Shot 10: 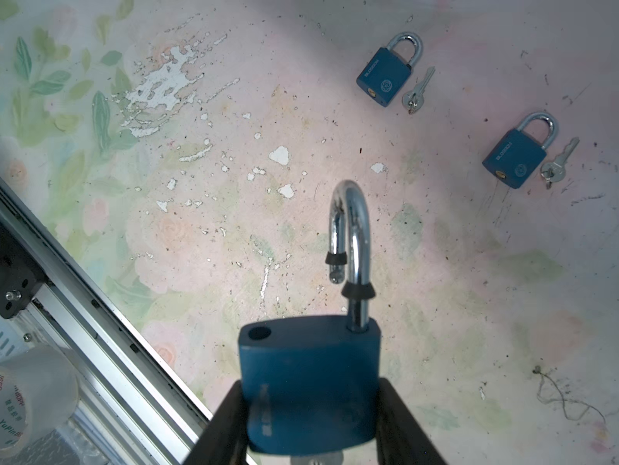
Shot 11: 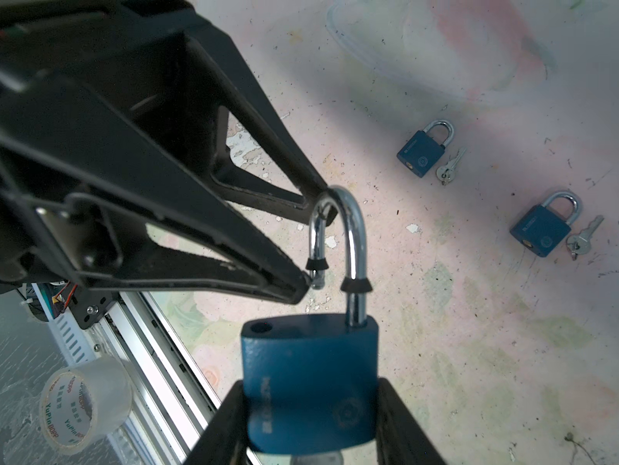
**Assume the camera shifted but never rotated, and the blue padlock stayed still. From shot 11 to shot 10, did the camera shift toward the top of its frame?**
no

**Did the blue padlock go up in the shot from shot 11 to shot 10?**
yes

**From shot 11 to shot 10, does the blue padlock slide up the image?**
yes

